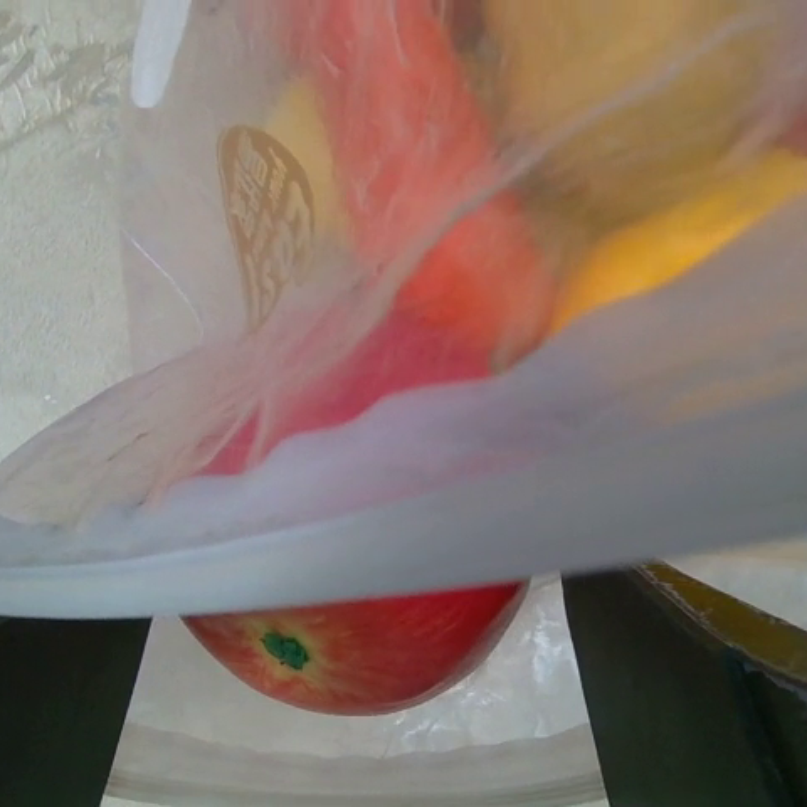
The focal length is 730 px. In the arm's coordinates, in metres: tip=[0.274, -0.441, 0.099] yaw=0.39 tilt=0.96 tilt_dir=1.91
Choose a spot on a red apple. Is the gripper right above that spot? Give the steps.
Red apple: at (325, 676)
Where the gripper would land: (349, 513)
Error right in the image ≈ -0.006 m
Error up in the image ≈ -0.026 m
Image right, in the arm's axes = (cos(yaw), sin(yaw)) = (cos(0.39), sin(0.39)) = (0.925, 0.380)
Image up, in the arm's axes = (-sin(yaw), cos(yaw)) = (-0.380, 0.925)
Move = error right × image right + error up × image up = -0.006 × (0.925, 0.380) + (-0.026) × (-0.380, 0.925) = (0.004, -0.026) m
New position = tip + move = (0.274, -0.441) + (0.004, -0.026) = (0.278, -0.467) m
Distance to move = √(0.004² + (-0.026)²) = 0.026 m
Lined up (within 0.02 m)? 0.026 ≥ 0.02, so no
